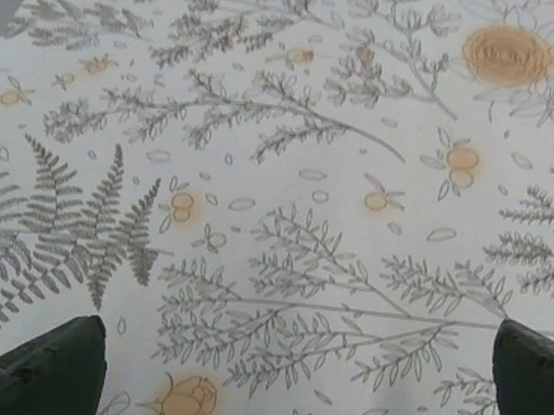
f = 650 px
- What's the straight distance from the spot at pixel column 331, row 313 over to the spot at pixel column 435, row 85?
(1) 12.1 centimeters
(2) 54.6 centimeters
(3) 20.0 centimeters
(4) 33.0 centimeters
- 1
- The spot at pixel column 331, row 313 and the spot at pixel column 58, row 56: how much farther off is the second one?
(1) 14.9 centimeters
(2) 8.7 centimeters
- 2
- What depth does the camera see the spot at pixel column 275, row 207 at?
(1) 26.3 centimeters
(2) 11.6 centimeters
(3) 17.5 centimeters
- 1
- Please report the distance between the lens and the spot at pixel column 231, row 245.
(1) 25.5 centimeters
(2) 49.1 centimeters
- 1
